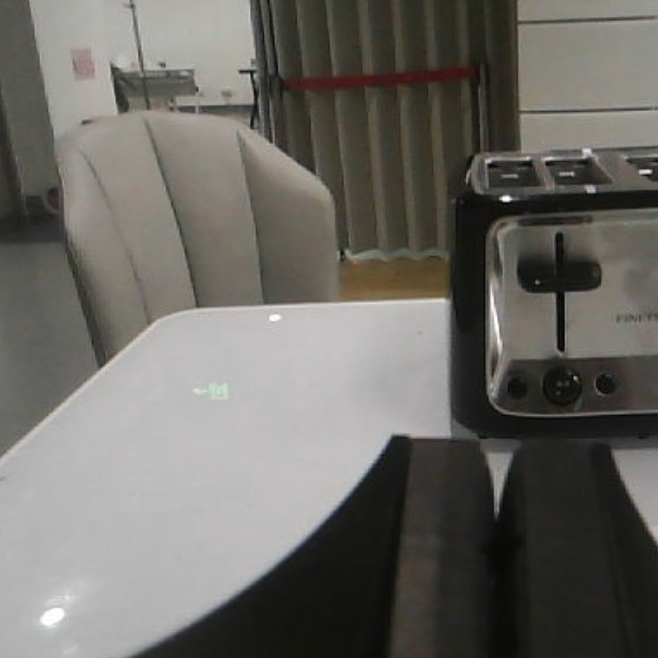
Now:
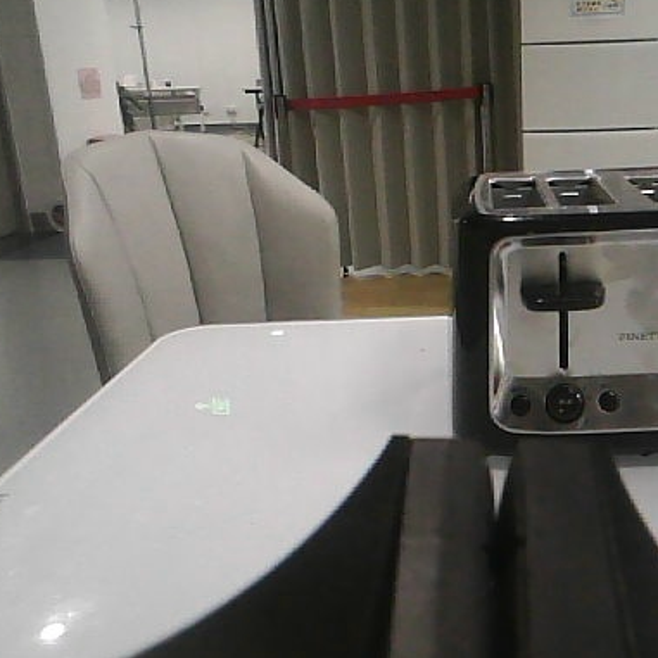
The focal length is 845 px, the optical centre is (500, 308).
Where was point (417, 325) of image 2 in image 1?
[414, 308]
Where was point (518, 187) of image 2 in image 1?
[515, 167]
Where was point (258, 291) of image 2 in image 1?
[254, 274]
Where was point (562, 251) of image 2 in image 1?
[559, 231]
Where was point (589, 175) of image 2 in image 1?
[587, 154]
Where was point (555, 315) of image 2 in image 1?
[552, 296]
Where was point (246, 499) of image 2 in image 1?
[243, 483]
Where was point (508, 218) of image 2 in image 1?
[505, 198]
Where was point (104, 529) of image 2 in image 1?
[101, 513]
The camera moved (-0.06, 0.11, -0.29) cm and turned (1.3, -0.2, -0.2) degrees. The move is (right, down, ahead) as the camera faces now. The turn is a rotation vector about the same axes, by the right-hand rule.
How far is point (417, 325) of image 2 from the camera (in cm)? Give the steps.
Same point in image 1: (414, 308)
Lens distortion: small
With the camera's turn undone = (414, 308) rotated by (-1.3, 0.2, 0.2) degrees = (417, 327)
Shift in y = 327 - 325 = 2 px, too small to triangulate
Depth by eye: about 91.5 cm
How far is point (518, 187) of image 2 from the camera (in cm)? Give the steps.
Same point in image 1: (515, 167)
Lens distortion: small
With the camera's turn undone = (515, 167) rotated by (-1.3, 0.2, 0.2) degrees = (518, 187)
Shift in x = 518 - 518 = 0 px, too small to triangulate
Depth by eye: about 71.1 cm
